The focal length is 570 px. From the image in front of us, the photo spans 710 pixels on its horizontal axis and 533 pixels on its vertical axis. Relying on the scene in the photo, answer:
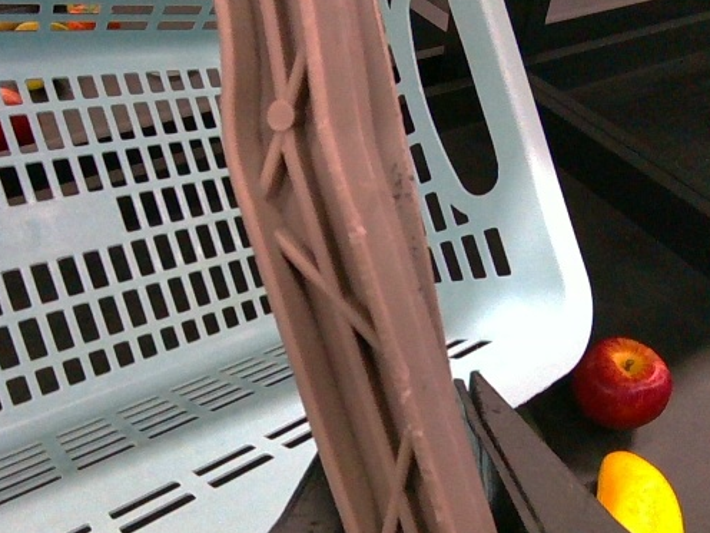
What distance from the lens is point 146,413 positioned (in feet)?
0.970

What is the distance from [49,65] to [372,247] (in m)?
0.313

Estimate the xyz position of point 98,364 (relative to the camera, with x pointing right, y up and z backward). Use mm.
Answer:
(-162, -62, -358)

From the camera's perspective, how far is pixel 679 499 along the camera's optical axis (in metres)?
0.447

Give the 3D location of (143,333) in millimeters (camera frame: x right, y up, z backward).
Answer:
(-126, -40, -342)

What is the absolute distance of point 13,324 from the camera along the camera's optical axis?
0.308m

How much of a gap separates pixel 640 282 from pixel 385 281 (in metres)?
0.652

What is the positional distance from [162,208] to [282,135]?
0.307 meters

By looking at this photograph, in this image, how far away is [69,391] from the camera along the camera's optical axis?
0.315 meters

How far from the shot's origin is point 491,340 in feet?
0.947

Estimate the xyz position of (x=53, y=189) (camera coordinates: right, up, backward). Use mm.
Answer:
(-173, 44, -328)

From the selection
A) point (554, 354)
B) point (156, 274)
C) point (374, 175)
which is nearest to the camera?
point (374, 175)

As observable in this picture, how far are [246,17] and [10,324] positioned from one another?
29.4 centimetres

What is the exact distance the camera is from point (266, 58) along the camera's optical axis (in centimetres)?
7.5

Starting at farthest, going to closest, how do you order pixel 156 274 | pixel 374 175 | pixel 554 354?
pixel 156 274, pixel 554 354, pixel 374 175

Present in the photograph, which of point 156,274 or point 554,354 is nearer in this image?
point 554,354

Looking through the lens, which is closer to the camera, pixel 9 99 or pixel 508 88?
pixel 508 88

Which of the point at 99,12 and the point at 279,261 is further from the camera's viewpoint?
the point at 99,12

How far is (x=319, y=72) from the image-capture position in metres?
0.070

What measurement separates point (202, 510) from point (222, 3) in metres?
0.161

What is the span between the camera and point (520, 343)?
0.275 metres

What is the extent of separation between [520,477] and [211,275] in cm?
32.6

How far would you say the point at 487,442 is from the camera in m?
0.080
